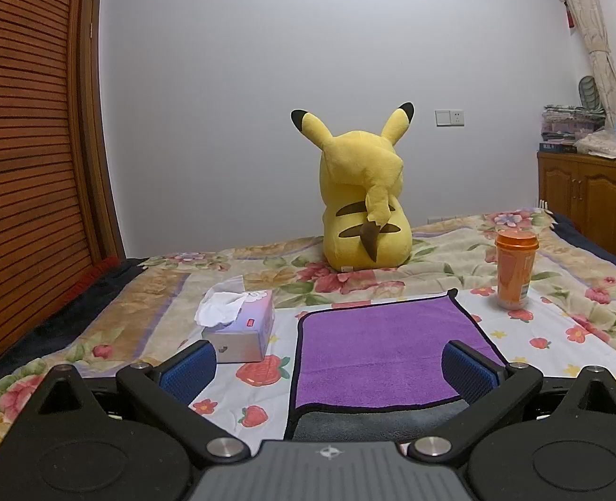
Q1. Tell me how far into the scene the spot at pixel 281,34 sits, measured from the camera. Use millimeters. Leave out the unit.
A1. 1646

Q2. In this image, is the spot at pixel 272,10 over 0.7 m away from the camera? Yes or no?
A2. yes

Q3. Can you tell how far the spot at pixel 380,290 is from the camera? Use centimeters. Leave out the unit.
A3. 76.4

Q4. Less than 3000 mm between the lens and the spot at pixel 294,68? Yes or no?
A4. yes

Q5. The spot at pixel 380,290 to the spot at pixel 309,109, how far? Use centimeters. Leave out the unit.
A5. 131.7

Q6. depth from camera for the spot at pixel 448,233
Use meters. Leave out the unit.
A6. 1.083

